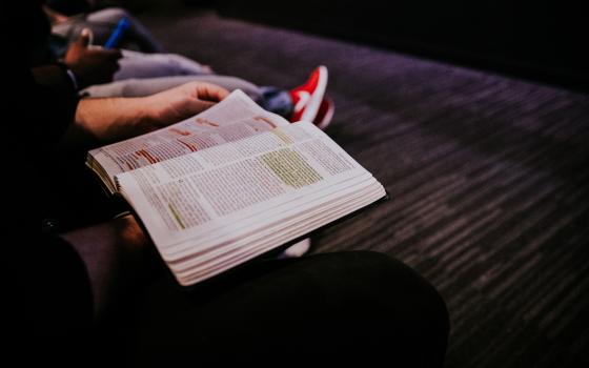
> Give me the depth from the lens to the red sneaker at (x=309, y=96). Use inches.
36.7 inches
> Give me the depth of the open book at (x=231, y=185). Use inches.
15.5 inches
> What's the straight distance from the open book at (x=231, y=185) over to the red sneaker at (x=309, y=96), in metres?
0.581 metres
